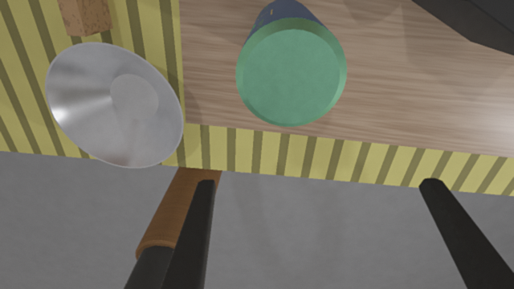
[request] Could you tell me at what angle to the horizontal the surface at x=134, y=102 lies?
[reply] 0 deg
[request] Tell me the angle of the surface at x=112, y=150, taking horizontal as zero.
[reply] 49 deg
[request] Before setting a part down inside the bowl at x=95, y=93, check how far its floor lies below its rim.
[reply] 3.8 centimetres
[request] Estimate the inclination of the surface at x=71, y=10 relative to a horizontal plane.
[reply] 0 deg
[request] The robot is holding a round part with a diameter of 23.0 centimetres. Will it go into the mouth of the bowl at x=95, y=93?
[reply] nope
